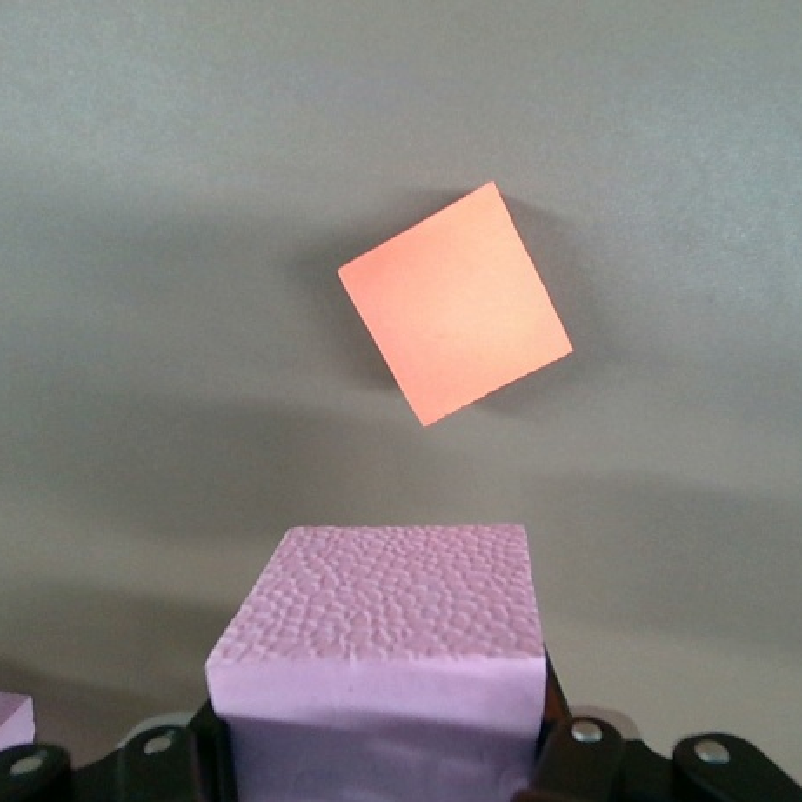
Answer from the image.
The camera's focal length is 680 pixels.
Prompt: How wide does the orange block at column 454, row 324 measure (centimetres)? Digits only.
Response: 5.8

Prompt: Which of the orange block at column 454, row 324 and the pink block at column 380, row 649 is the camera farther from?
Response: orange block

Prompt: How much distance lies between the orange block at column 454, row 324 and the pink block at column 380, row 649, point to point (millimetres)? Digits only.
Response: 129

